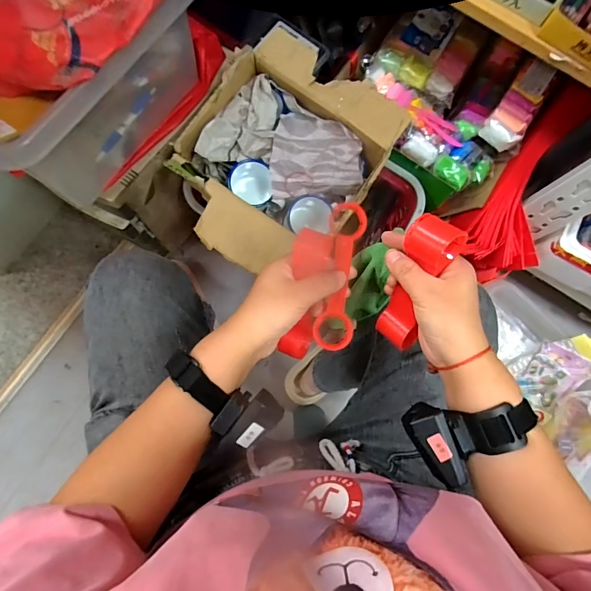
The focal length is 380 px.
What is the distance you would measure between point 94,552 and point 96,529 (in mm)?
24

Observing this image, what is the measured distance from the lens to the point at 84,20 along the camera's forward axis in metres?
0.421

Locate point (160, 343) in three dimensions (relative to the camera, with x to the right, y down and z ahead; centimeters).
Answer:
(-15.3, 5.4, 43.6)

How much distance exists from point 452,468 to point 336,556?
169 millimetres

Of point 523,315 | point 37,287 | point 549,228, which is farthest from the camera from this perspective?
point 37,287

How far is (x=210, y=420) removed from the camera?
0.333m

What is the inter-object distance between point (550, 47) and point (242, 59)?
0.428 m

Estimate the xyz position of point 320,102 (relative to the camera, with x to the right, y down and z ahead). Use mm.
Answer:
(38, -293, 583)

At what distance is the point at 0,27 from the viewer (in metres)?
0.401

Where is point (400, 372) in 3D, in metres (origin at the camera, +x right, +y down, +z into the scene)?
(0.136, 0.099, 0.496)

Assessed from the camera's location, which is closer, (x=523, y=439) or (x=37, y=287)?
(x=523, y=439)

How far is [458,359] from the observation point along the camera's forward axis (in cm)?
32.9

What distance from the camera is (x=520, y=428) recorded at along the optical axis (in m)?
0.312

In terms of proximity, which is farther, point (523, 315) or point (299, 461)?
point (523, 315)

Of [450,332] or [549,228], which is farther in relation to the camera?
[549,228]

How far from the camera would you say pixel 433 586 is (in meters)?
0.187

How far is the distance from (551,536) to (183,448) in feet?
0.967

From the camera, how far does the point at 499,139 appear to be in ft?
2.289

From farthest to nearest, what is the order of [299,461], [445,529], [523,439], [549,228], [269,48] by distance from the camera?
[549,228] → [269,48] → [299,461] → [523,439] → [445,529]

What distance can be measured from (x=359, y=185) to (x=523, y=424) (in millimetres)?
409

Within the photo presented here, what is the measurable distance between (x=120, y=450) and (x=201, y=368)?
0.088 meters

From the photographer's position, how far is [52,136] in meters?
0.457

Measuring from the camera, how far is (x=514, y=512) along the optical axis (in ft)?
1.016
